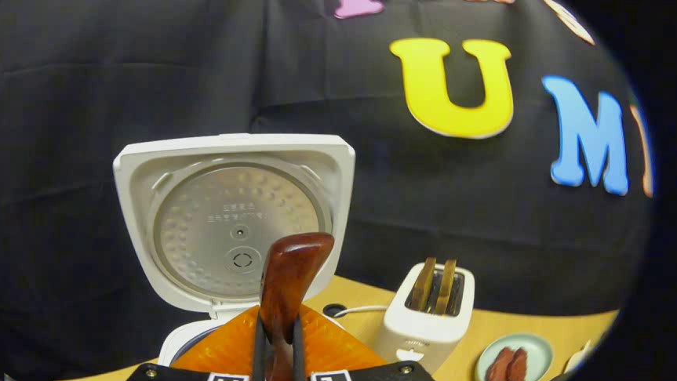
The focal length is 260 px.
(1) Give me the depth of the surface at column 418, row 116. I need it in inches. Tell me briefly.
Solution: 24.3 inches.
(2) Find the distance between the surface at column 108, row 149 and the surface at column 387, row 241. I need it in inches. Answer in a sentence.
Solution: It's about 39.1 inches.
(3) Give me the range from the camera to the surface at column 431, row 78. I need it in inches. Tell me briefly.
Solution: Roughly 23.0 inches from the viewpoint.
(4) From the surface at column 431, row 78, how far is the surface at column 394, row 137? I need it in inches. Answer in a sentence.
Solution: My estimate is 8.6 inches.
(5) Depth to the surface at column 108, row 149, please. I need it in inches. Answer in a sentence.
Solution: The depth is 23.3 inches.
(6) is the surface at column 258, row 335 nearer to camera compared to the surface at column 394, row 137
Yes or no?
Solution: yes
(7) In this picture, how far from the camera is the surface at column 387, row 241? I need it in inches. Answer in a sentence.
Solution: It's roughly 28.2 inches from the lens.
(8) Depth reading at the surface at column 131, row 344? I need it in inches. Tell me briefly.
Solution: About 21.1 inches.
